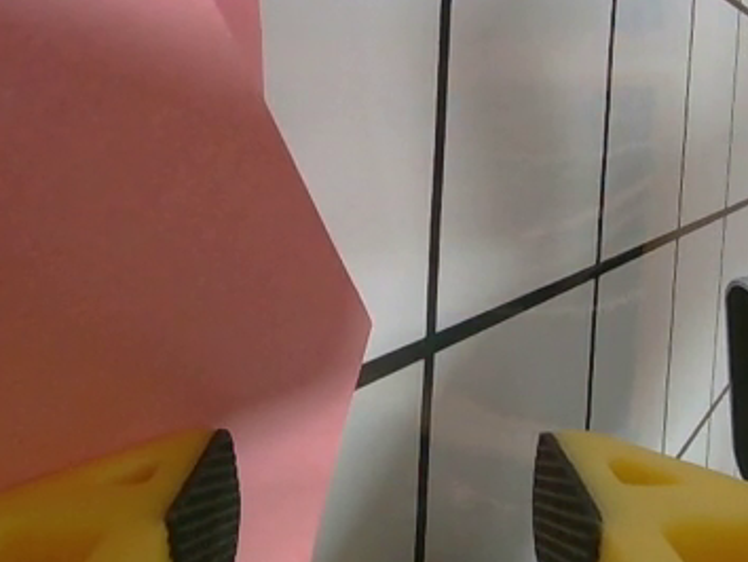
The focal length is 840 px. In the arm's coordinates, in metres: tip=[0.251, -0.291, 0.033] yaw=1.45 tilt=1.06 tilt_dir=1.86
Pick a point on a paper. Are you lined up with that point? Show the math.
Paper: at (64, 244)
Where the gripper would land if it went straight down: (241, 426)
Offset right in the picture ≈ -0.023 m
Offset up in the picture ≈ 0.026 m
Picture right, in the arm's axes = (cos(yaw), sin(yaw)) = (cos(1.45), sin(1.45)) = (0.121, 0.993)
Picture up, in the arm's axes = (-sin(yaw), cos(yaw)) = (-0.993, 0.121)
Move = offset right × picture right + offset up × picture up = -0.023 × (0.121, 0.993) + 0.026 × (-0.993, 0.121) = (-0.029, -0.020) m
New position = tip + move = (0.251, -0.291) + (-0.029, -0.020) = (0.222, -0.311) m
Length of the move = √((-0.029)² + (-0.020)²) = 0.035 m
Lined up (within 0.02 m)? 0.035 ≥ 0.02, so no
